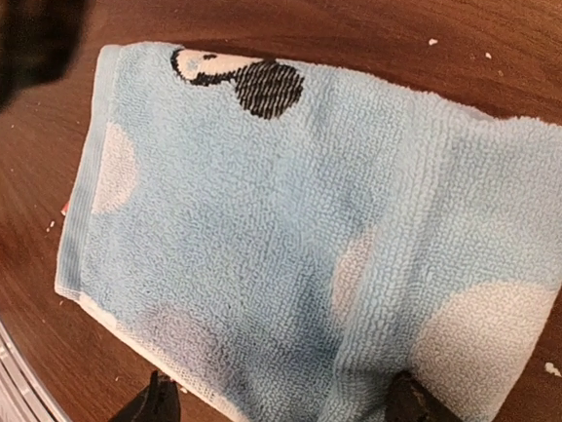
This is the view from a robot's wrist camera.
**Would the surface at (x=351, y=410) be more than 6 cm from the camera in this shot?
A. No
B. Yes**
B. Yes

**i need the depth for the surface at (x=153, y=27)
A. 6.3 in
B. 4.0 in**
A. 6.3 in

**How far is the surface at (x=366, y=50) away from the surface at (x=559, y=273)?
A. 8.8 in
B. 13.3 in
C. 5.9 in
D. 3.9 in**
D. 3.9 in

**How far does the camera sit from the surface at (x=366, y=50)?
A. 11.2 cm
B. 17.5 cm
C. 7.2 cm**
A. 11.2 cm

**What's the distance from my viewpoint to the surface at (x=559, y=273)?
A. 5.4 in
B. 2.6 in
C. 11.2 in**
B. 2.6 in

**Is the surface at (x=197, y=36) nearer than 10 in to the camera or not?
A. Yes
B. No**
A. Yes

